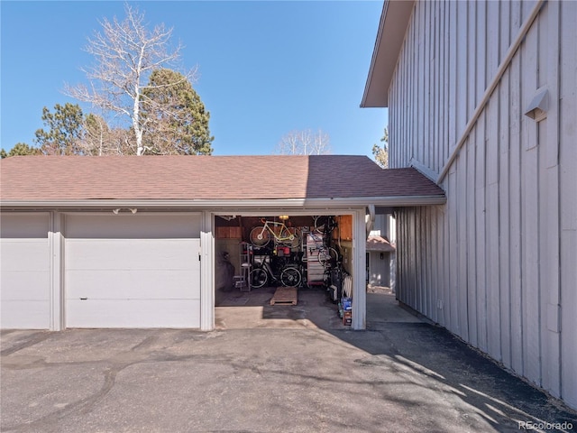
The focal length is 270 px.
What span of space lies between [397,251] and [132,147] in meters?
14.5

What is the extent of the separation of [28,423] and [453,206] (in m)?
6.38

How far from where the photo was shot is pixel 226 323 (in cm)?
575

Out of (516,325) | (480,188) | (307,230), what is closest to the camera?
(516,325)

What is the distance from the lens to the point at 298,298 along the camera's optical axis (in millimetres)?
8125

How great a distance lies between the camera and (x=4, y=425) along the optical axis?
2648 mm

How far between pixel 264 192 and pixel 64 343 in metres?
4.33

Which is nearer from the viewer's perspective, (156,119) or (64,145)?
(156,119)

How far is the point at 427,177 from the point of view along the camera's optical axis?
19.8 ft

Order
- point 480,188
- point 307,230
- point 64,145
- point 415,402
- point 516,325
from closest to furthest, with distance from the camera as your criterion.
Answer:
point 415,402, point 516,325, point 480,188, point 307,230, point 64,145

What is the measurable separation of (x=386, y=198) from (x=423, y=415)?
3.25 m

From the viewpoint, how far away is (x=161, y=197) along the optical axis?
5062 millimetres

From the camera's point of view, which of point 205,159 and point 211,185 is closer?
point 211,185

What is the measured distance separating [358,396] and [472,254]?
294 cm

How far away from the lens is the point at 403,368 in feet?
12.2

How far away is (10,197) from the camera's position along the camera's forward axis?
5.09 m

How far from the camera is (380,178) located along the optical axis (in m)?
5.86

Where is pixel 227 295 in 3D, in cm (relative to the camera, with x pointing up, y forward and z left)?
(-251, 868, 193)

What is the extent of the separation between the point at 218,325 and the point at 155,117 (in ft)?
44.7

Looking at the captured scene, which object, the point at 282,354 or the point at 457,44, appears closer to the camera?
the point at 282,354

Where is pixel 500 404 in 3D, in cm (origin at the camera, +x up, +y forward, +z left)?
(-198, 288, -224)

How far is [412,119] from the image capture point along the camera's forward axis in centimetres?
746

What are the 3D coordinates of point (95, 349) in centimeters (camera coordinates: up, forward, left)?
(-215, 443, 313)
